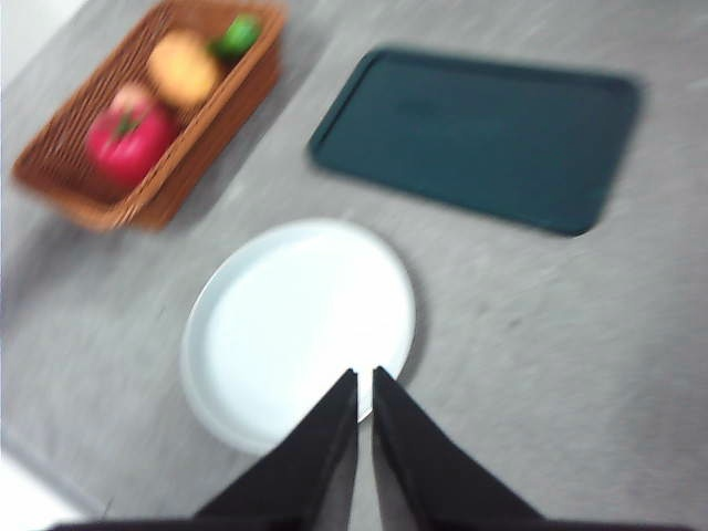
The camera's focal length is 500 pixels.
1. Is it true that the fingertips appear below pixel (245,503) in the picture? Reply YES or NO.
NO.
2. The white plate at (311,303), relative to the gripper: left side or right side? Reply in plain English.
To reach the white plate at (311,303), the hand has to go left.
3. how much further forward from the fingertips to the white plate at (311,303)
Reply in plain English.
Measured along the approach axis, the fingertips are short of the white plate at (311,303) by 26.1 cm.
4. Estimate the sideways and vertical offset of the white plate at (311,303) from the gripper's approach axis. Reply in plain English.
Aligning the claw with the white plate at (311,303) in the tool frame takes 4.2 cm left and 10.4 cm down.
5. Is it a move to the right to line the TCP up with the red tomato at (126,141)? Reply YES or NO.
NO.
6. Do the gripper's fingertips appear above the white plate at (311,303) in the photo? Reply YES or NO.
NO.
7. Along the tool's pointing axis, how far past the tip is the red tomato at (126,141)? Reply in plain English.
Along the tool axis, the red tomato at (126,141) sits beyond the tool tip by 38.7 cm.
